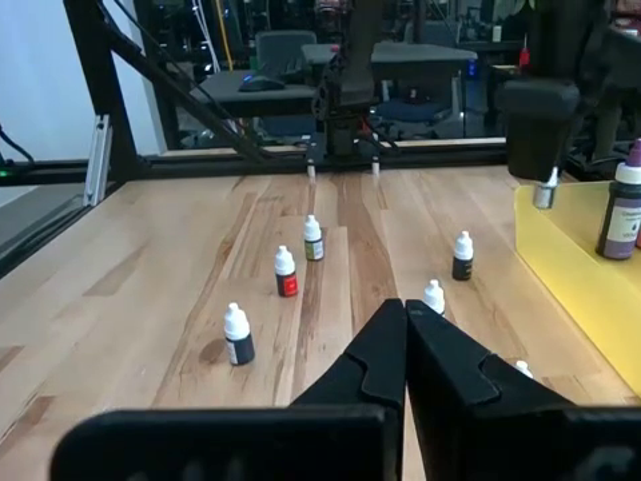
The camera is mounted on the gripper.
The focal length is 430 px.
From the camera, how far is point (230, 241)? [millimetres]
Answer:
Looks like 526 mm.
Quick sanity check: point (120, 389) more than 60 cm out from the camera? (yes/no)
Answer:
No
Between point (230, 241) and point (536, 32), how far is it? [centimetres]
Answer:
That's roughly 37.8 cm.
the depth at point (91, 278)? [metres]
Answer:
It's about 0.472 m away.
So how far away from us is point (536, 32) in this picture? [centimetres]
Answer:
Depth: 33.4 cm.
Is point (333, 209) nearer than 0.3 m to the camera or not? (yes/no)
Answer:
No
